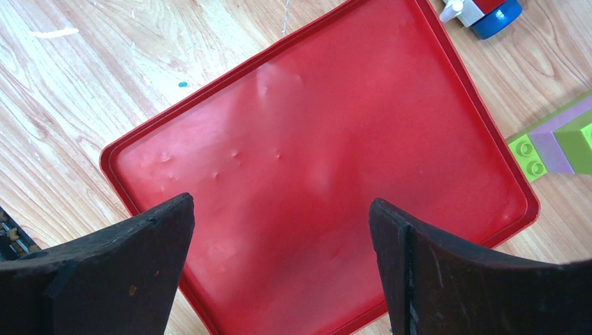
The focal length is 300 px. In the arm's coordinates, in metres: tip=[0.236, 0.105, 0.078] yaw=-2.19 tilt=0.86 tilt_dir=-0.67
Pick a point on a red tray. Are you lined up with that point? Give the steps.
Red tray: at (346, 121)
Spot straight below the gripper: (280, 189)
Offset right in the picture ≈ 0.047 m
Offset up in the picture ≈ 0.047 m
Picture right, in the arm's axes = (cos(yaw), sin(yaw)) = (cos(-2.19), sin(-2.19)) = (-0.580, -0.814)
Picture up, in the arm's axes = (-sin(yaw), cos(yaw)) = (0.814, -0.580)
Move = offset right * picture right + offset up * picture up = 0.047 * (-0.580, -0.814) + 0.047 * (0.814, -0.580) = (0.011, -0.066) m
New position = tip + move = (0.236, 0.105) + (0.011, -0.066) = (0.247, 0.039) m
Length of the move = sqrt(0.011^2 + (-0.066)^2) = 0.067 m
Lined up (within 0.02 m)? 0.067 >= 0.02, so no
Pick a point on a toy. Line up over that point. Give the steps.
Toy: at (488, 15)
Spot straight below the gripper: (280, 189)
Offset right in the picture ≈ 0.133 m
Offset up in the picture ≈ 0.112 m
Picture right, in the arm's axes = (cos(yaw), sin(yaw)) = (cos(-2.19), sin(-2.19)) = (-0.580, -0.814)
Picture up, in the arm's axes = (-sin(yaw), cos(yaw)) = (0.814, -0.580)
Move = offset right * picture right + offset up * picture up = 0.133 * (-0.580, -0.814) + 0.112 * (0.814, -0.580) = (0.014, -0.173) m
New position = tip + move = (0.236, 0.105) + (0.014, -0.173) = (0.250, -0.068) m
Length of the move = sqrt(0.014^2 + (-0.173)^2) = 0.174 m
Lined up before the move (within 0.02 m)? 0.174 >= 0.02, so no
